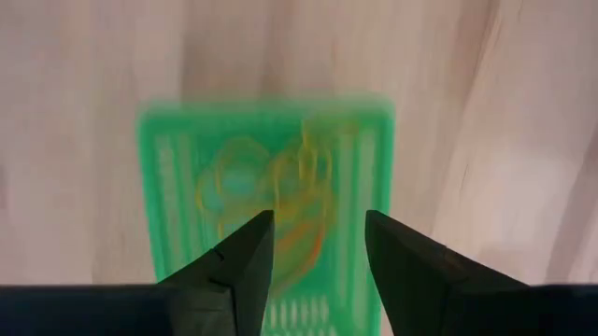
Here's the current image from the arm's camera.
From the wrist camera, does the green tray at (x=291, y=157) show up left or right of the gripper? Left
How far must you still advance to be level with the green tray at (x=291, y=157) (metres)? 0.089 m
